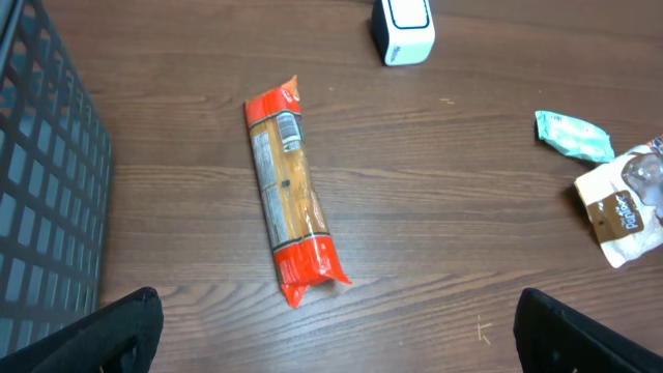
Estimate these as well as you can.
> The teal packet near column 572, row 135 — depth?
The teal packet near column 572, row 135 sits 58.4 cm from the camera.
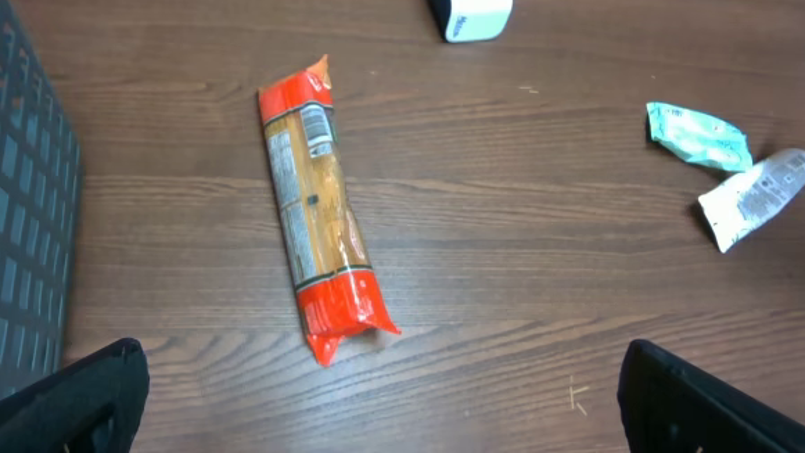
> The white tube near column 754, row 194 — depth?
The white tube near column 754, row 194 sits 55.3 cm from the camera.
